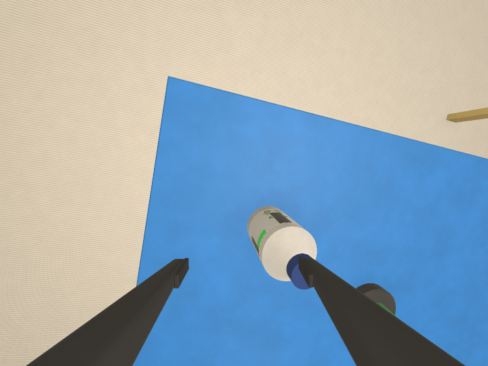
The off-center distance of the bottle from the gripper centerline is 40 millimetres to the right.
To be level with the bottle, the gripper must still advance 101 millimetres.
Measured at the fingertips, my distance to point (163, 331) is 307 millimetres.
To point right at point (288, 112), I need to shift 68 millimetres to the right and 134 millimetres up.
Measured left/right from the fingertips, point (220, 359) sits 39 millimetres to the left.
In end-effector coordinates, the vertical delta from the gripper's pointing axis to point (220, 359) is 272 millimetres down.
